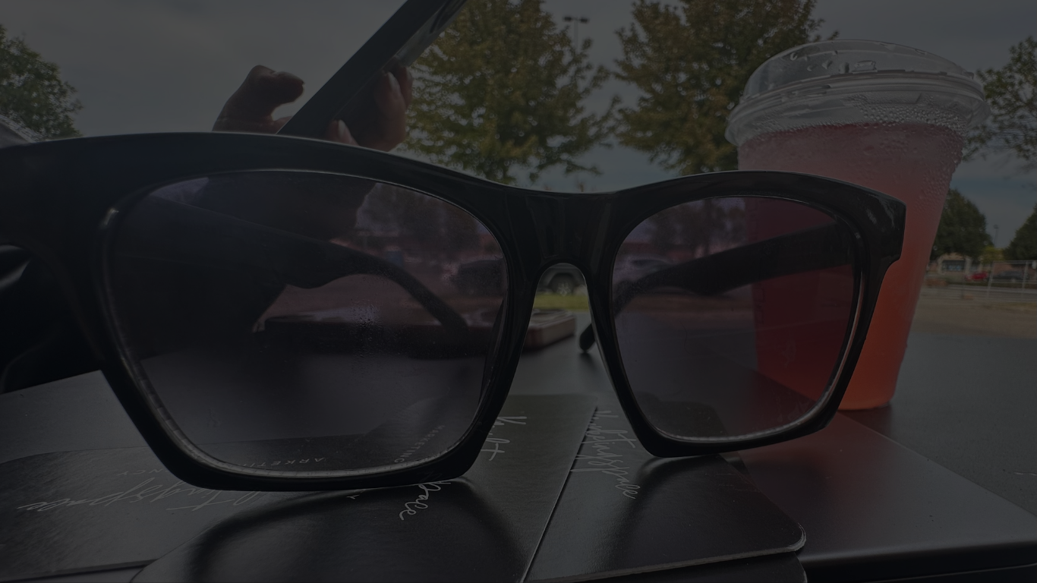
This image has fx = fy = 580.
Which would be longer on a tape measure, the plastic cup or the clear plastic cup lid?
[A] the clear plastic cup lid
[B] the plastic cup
B
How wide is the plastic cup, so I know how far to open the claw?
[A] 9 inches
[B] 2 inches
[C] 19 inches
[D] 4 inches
D
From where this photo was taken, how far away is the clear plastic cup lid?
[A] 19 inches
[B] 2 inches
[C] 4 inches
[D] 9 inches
D
